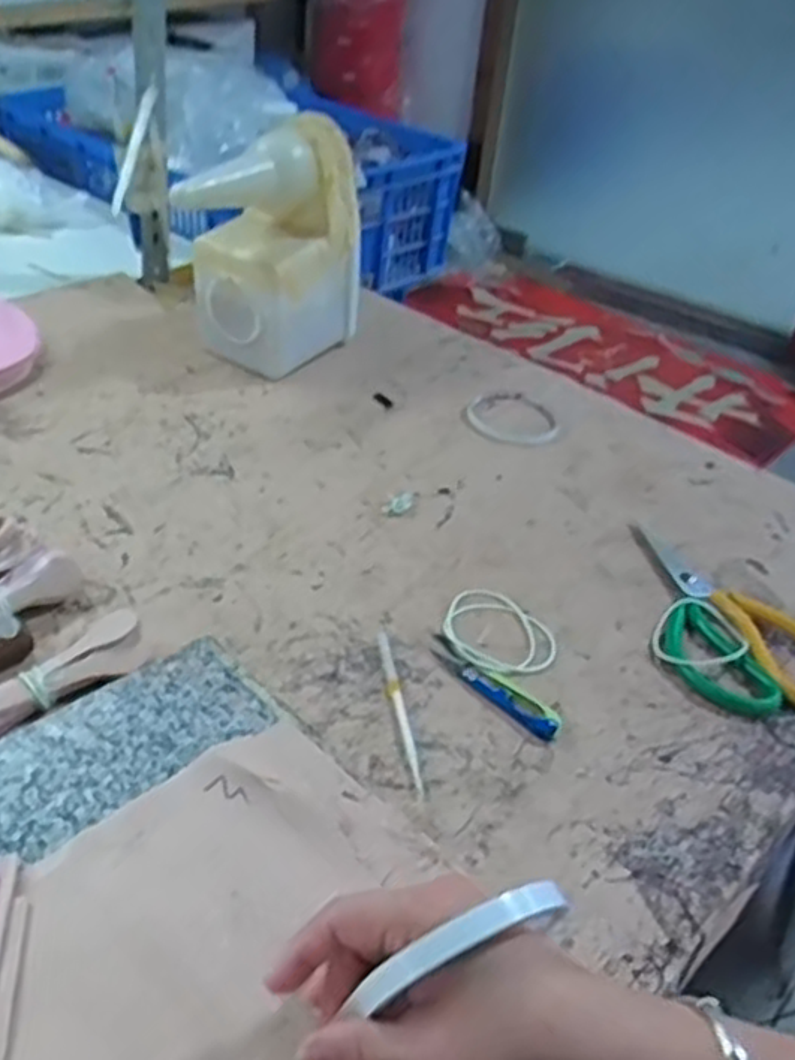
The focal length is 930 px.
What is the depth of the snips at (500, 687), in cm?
58.2
